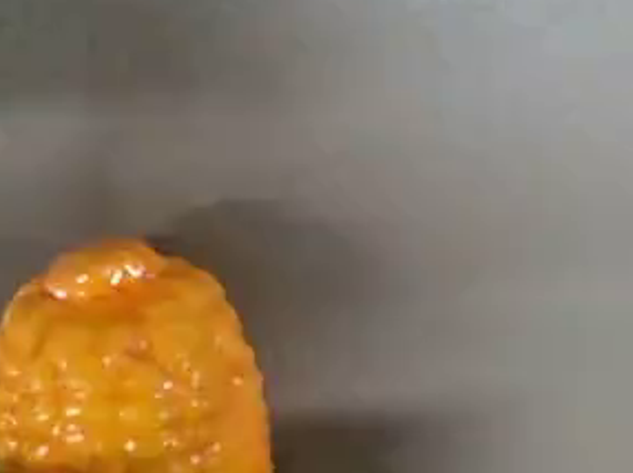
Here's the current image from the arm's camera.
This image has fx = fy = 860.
d_depth(the surface at (561, 173), the surface at (178, 403)) (cm): 4.1
distance the surface at (144, 5) to the surface at (479, 195) (cm): 6.9
Distance (the surface at (558, 204), the surface at (91, 314)) (cm): 8.9
the surface at (479, 195) z distance from camera (cm): 16.0
estimated depth of the surface at (144, 5) (cm): 14.4
camera depth of the surface at (353, 54) (cm): 15.0
